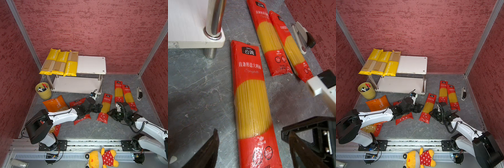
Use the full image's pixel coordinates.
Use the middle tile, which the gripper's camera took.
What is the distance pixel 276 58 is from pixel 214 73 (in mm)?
186

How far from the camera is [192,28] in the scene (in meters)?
0.159

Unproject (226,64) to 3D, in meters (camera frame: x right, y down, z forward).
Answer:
(-0.064, -0.046, 0.238)

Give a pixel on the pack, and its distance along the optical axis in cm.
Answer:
(251, 101), 20.2 cm

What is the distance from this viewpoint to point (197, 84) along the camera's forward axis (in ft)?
0.636

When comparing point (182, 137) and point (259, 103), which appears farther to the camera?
point (259, 103)

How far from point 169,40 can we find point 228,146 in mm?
191

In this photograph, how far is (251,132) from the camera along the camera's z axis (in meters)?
0.180

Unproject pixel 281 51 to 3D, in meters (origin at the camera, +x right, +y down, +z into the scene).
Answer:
(0.100, -0.104, 0.317)

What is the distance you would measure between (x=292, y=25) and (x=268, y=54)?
1.022 feet

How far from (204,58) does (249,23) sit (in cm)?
21.1

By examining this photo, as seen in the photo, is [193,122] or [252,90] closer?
[193,122]

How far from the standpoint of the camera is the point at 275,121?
245 millimetres

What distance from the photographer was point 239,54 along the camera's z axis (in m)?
0.232

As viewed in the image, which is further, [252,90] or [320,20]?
[320,20]

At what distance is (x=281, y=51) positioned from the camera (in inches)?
12.43

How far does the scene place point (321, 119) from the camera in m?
0.145

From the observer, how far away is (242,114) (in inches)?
7.42
